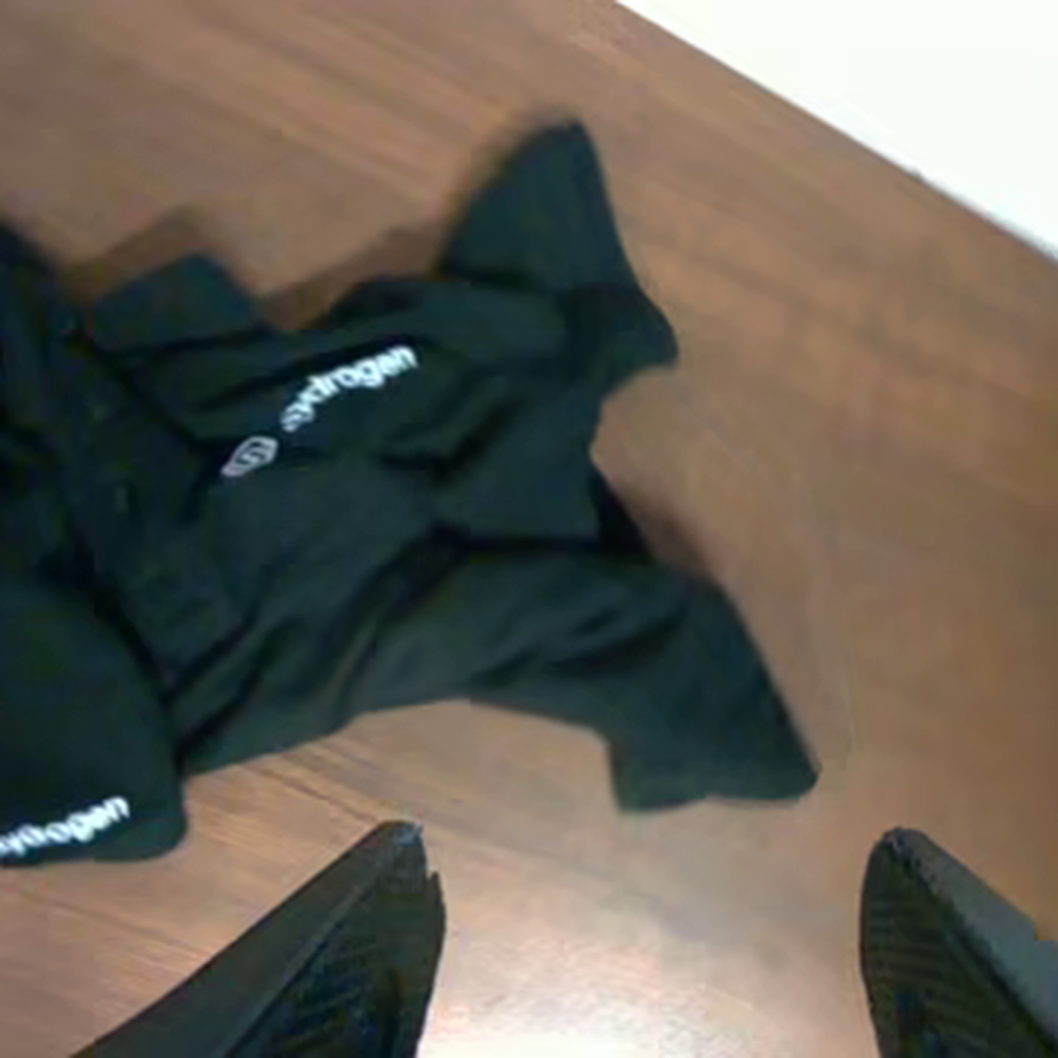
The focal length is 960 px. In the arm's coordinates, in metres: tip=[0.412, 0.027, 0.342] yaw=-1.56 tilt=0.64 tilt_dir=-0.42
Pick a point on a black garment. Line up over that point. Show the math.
Black garment: at (160, 530)
Going straight down, the gripper lands at: (419, 708)
Gap right in the image: about -0.103 m
Gap up in the image: about 0.069 m
Image right, in the arm's axes = (cos(yaw), sin(yaw)) = (cos(-1.56), sin(-1.56)) = (0.011, -1.000)
Image up, in the arm's axes = (-sin(yaw), cos(yaw)) = (1.000, 0.011)
Move = gap right * image right + gap up * image up = -0.103 * (0.011, -1.000) + 0.069 * (1.000, 0.011) = (0.068, 0.104) m
New position = tip + move = (0.412, 0.027) + (0.068, 0.104) = (0.480, 0.131) m
Distance to move = sqrt(0.068^2 + 0.104^2) = 0.124 m
Already lined up (within 0.02 m)? 0.124 >= 0.02, so no
